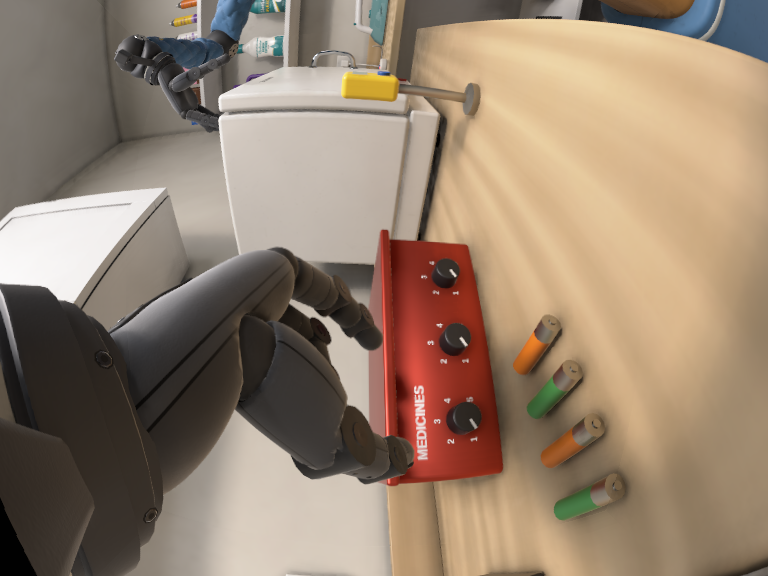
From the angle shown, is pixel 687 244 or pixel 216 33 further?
pixel 216 33

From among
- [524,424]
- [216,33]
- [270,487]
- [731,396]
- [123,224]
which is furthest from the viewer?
[216,33]

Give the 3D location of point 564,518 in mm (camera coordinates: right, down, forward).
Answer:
(101, 129, 132)

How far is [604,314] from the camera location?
144 mm

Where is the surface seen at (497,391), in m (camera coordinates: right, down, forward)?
(0.099, 0.090, 0.265)

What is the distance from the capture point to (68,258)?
1.305ft

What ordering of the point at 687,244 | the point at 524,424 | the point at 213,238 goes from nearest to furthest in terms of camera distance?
the point at 687,244
the point at 524,424
the point at 213,238

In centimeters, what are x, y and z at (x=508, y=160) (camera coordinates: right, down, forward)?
(10.7, -11.0, 25.5)

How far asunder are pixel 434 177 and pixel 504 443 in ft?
1.350

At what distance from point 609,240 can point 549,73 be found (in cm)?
13.3

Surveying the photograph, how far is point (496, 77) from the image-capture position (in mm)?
263

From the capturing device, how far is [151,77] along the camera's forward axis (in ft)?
1.249

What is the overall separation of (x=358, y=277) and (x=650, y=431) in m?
0.689

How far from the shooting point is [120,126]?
1.430 metres

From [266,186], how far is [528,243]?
40.7 cm

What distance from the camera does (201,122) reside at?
1.473ft

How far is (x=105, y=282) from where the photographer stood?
403mm

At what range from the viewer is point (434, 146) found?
459mm

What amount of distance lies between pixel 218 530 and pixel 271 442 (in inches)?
6.65

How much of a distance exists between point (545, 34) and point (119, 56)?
560 mm

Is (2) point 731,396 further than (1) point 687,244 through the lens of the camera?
No

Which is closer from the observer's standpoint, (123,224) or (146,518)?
(146,518)

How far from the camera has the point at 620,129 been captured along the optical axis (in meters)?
0.124
